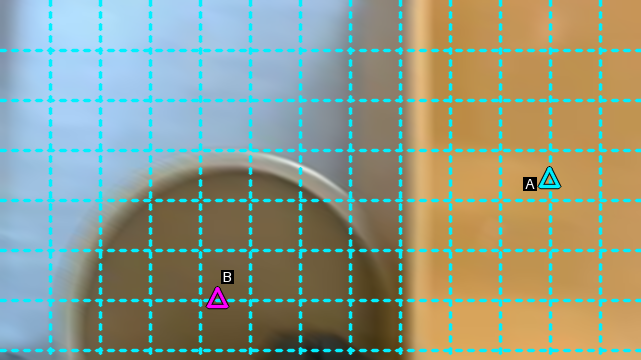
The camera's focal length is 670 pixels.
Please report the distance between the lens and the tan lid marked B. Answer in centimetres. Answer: 10.6 cm
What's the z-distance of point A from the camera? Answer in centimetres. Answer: 24.0 cm
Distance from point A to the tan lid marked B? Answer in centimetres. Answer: 16.6 cm
